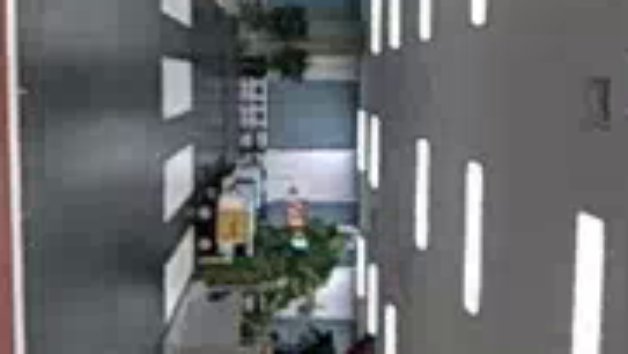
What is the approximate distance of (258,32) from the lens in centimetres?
1242.5

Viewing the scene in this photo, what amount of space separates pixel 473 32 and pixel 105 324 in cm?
399.3

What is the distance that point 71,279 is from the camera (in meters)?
3.823

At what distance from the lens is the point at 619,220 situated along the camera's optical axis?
3.852m

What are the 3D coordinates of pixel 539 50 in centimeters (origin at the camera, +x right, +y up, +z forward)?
(142.6, 81.9, 497.4)

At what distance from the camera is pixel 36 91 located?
3.221 meters

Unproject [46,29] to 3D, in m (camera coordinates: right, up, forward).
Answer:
(-1.248, 0.687, 3.356)

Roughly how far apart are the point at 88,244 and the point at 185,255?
4.069 metres

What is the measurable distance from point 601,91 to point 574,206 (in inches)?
28.53

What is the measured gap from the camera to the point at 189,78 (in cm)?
841.5

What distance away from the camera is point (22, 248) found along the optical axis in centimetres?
308.4

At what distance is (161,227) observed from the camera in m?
6.683

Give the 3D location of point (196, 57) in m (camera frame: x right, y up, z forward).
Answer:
(-1.435, 1.443, 8.902)

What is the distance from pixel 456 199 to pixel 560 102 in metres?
2.780

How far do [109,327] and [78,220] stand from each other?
3.316 ft

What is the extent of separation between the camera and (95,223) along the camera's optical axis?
4.312m

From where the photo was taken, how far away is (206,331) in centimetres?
891.1
